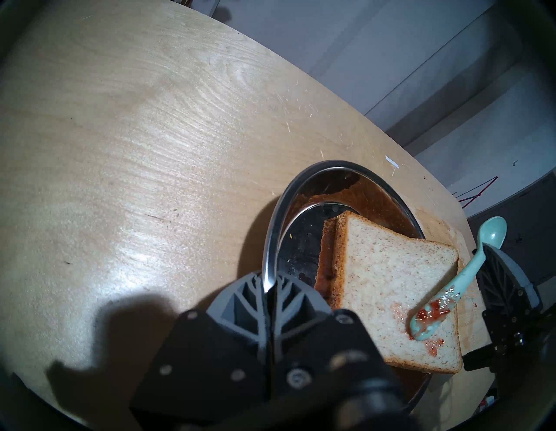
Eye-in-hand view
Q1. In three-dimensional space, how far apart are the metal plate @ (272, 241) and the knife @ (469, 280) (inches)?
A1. 7.1 inches

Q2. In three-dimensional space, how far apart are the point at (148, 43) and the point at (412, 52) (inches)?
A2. 65.7 inches

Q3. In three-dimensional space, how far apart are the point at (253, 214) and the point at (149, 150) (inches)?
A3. 3.4 inches

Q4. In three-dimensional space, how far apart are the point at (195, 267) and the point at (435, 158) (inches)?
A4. 101.5 inches

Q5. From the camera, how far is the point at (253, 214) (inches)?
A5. 6.4 inches

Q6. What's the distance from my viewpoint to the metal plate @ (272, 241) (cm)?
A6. 11.7 centimeters

